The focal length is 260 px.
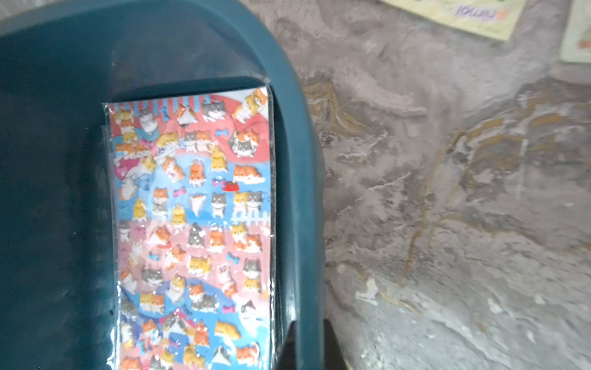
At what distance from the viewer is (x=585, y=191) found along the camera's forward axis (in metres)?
0.112

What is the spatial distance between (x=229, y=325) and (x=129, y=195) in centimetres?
8.5

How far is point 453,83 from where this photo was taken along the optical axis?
129 millimetres

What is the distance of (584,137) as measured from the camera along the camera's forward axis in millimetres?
112

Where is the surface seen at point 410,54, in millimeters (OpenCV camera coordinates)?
(61, -65, 136)

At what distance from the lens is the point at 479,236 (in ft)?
0.413

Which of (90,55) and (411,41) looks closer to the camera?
(90,55)

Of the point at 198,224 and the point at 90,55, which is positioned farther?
the point at 198,224

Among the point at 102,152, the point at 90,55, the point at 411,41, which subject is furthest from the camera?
the point at 102,152

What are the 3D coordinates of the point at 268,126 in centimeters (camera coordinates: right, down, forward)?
(-1.3, -2.5, 12.4)

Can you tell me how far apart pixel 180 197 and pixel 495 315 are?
0.169 metres

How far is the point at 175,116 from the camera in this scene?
0.460 feet

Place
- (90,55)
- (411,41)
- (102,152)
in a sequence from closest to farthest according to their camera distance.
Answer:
1. (90,55)
2. (411,41)
3. (102,152)

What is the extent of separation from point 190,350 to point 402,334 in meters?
0.113

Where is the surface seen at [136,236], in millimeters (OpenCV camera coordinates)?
(-86, 26, 149)

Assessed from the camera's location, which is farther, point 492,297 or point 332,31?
point 332,31

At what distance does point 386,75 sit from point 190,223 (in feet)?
0.416

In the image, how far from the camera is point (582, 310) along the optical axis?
113 millimetres

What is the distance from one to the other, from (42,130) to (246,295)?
0.127m

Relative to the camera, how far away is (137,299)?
0.494 ft

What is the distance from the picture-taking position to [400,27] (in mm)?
137

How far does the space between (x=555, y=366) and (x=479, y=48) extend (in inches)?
5.80

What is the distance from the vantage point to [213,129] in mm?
134
